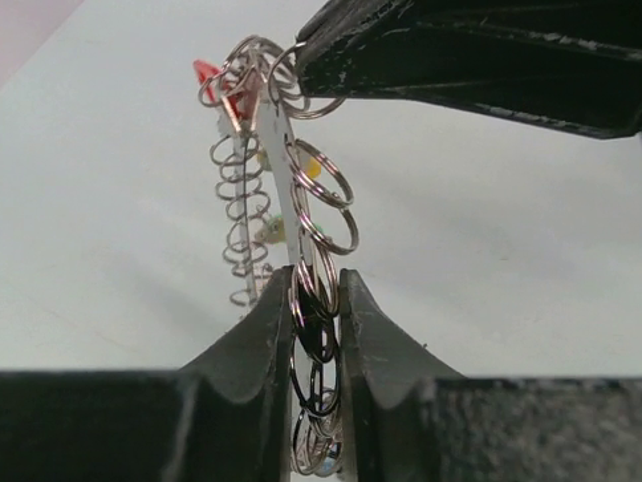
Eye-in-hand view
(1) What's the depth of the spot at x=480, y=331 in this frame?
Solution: 40.3 centimetres
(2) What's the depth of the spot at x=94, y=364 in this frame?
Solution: 44.3 centimetres
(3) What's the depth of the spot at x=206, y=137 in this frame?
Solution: 51.8 centimetres
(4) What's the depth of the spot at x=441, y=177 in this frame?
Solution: 45.9 centimetres
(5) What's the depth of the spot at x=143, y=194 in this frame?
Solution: 50.3 centimetres
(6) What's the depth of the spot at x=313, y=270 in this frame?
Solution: 13.2 centimetres
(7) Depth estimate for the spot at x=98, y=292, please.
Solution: 46.9 centimetres
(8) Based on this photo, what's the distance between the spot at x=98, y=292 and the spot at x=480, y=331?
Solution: 33.2 centimetres
